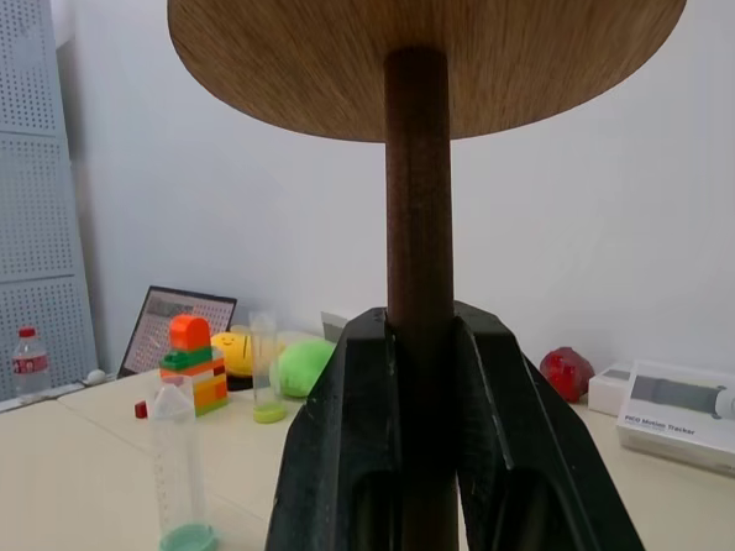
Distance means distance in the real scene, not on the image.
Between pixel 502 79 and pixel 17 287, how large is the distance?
136.3cm

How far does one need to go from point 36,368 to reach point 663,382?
40.05 inches

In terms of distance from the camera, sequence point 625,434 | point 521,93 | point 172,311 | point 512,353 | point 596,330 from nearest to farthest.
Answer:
point 512,353 → point 521,93 → point 625,434 → point 596,330 → point 172,311

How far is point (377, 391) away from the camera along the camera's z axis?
6.4 centimetres

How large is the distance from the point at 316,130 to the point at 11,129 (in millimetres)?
1358

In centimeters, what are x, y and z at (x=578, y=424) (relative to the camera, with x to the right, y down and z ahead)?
(2.8, 2.0, 6.4)

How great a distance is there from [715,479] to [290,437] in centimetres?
46.9

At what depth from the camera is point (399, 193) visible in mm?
86

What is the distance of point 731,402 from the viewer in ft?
1.363

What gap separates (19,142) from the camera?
116.6cm

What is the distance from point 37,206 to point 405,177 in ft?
4.548

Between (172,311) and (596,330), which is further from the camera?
(172,311)

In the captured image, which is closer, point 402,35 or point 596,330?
point 402,35

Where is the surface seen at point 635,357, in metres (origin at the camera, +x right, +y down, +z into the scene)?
(0.306, 0.094, 0.553)

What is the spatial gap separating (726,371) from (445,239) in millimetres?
572

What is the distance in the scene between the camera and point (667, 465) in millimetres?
421

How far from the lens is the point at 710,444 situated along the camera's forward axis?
1.306 feet

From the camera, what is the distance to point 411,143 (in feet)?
0.286

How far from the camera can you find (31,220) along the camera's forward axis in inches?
46.41

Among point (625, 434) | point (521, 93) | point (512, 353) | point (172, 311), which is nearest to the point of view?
point (512, 353)

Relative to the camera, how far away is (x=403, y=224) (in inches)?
3.34

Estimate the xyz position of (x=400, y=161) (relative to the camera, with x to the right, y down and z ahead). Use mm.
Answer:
(6, -20, 87)

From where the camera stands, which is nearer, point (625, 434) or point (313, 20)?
point (313, 20)
